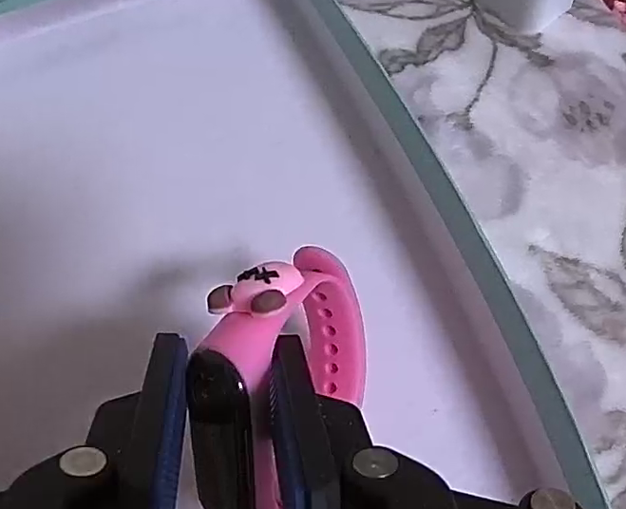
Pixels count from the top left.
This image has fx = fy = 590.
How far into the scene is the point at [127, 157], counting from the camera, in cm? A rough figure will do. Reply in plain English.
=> The estimated depth of the point at [127, 157] from the camera is 19 cm.
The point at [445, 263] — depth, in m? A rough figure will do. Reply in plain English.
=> The camera is separated from the point at [445, 263] by 0.18 m.
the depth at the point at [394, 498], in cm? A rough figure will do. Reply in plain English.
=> The depth of the point at [394, 498] is 8 cm.
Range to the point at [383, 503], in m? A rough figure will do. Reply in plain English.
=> The point at [383, 503] appears at a camera distance of 0.08 m.
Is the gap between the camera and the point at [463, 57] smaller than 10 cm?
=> No
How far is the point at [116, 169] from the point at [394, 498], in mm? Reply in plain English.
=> The point at [394, 498] lies at a distance from the point at [116, 169] of about 152 mm.
